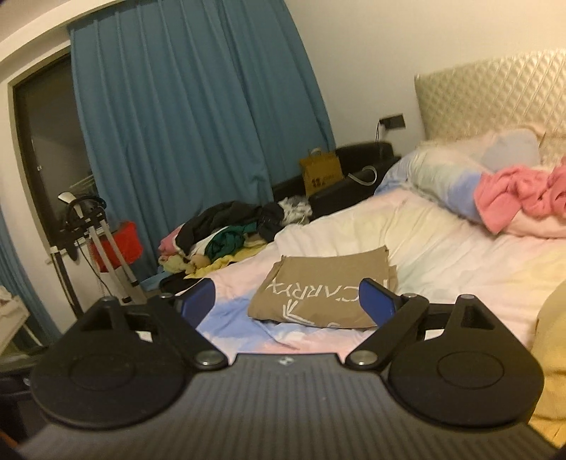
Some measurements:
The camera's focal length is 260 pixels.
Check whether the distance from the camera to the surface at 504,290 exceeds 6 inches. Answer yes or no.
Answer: Yes.
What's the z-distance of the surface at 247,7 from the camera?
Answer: Approximately 150.6 centimeters.
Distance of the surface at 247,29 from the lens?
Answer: It's 154.1 centimeters away.
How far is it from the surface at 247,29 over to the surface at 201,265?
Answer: Roughly 165.5 centimeters.
